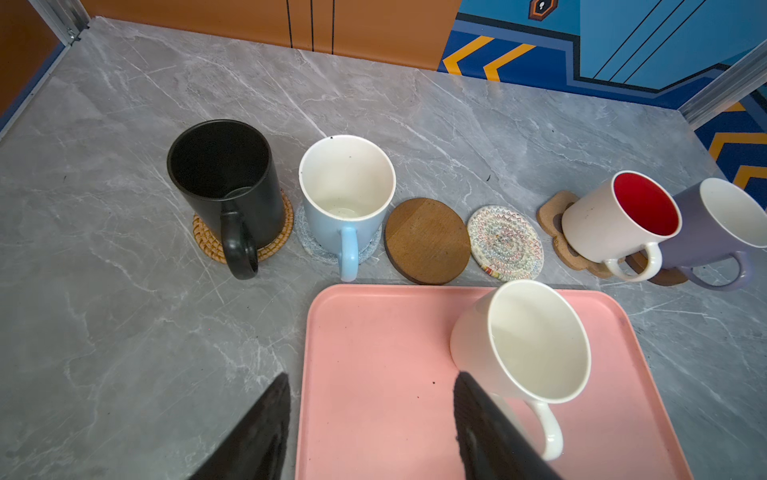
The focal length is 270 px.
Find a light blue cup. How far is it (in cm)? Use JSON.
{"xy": [347, 179], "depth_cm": 28.8}
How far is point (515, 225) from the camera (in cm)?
36.8
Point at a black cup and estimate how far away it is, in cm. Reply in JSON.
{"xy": [222, 172], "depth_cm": 27.8}
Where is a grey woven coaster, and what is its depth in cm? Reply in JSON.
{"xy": [323, 257], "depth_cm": 30.5}
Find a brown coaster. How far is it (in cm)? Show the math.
Pixel: (427, 244)
Edges: (427, 198), (427, 284)
Size in pixels = 284 − 198 = 86 px
Real size ≈ 10.8 cm
Distance = focal length × real size / size in pixels = 270 × 10.8 / 86 = 33.9 cm
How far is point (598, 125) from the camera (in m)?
0.507
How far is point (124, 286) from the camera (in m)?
0.266
